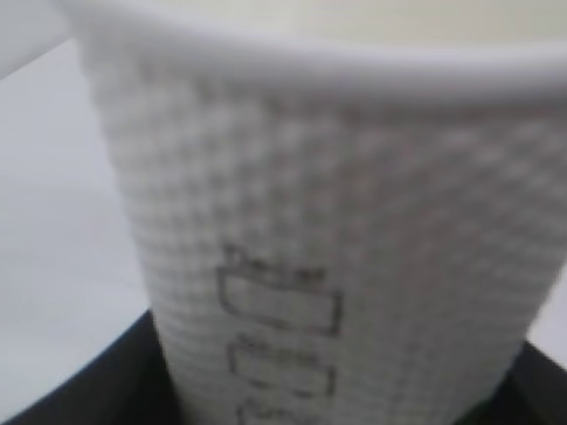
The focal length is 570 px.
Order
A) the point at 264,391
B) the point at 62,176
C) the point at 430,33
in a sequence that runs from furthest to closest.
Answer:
the point at 62,176 > the point at 430,33 > the point at 264,391

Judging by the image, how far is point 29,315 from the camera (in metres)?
0.33

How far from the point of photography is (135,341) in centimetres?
9.9

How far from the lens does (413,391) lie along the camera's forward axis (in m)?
0.07

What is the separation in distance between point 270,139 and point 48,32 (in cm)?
63.7

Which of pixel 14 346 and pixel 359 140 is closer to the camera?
pixel 359 140

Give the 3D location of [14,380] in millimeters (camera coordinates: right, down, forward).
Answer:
(-133, 83, 299)

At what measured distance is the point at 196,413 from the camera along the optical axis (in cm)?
8.8

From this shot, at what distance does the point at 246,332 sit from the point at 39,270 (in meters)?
0.33

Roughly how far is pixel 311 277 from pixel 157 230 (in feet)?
0.06

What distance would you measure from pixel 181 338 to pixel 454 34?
0.231ft

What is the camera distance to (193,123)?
0.05 m

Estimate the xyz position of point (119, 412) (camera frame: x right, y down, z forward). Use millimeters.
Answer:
(-22, 27, 80)

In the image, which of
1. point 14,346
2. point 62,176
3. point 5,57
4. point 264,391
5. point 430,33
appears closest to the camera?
point 264,391

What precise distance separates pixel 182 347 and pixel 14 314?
29.3 cm

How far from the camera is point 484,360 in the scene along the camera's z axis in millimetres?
73

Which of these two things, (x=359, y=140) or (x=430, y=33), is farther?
(x=430, y=33)

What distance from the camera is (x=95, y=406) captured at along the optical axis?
3.17 inches

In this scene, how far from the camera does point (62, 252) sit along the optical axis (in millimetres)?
372

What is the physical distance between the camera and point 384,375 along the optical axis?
0.215ft

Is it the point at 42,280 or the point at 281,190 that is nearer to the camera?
the point at 281,190

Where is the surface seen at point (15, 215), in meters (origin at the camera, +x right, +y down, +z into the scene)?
(-0.182, 0.002, 0.403)

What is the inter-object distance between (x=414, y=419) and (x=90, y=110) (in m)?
0.49
